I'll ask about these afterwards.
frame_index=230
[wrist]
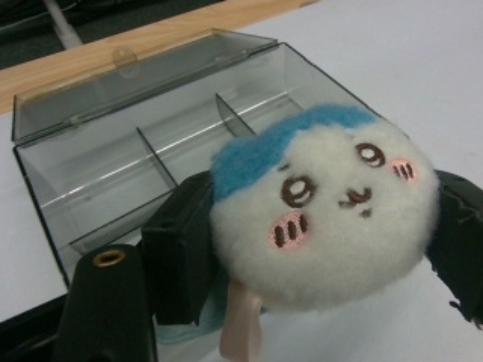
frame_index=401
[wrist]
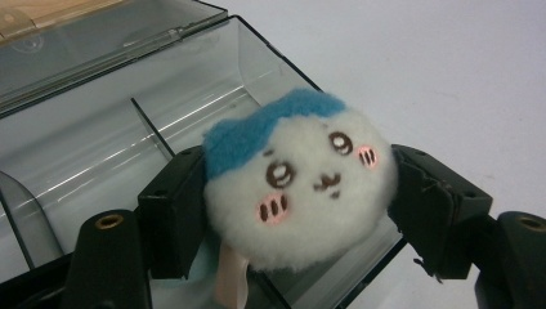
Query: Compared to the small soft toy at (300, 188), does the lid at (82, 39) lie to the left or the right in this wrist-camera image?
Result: left
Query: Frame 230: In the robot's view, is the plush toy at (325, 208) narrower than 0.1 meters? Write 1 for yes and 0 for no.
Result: 1
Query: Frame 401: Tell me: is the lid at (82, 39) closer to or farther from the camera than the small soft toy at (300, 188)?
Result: farther
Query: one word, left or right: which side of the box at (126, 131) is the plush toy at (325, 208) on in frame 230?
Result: right
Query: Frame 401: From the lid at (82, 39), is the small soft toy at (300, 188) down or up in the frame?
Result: down
